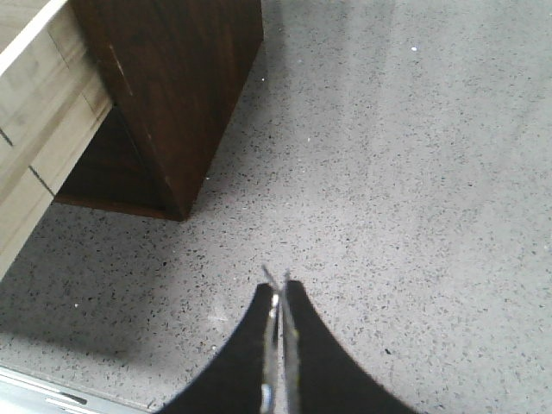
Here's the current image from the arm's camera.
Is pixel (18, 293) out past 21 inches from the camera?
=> Nope.
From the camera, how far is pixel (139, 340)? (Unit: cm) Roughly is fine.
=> 28
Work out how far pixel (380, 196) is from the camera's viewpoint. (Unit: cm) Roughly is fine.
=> 33
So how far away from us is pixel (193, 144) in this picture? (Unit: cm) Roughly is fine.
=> 32
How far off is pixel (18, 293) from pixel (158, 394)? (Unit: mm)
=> 132
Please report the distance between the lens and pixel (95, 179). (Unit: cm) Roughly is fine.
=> 31
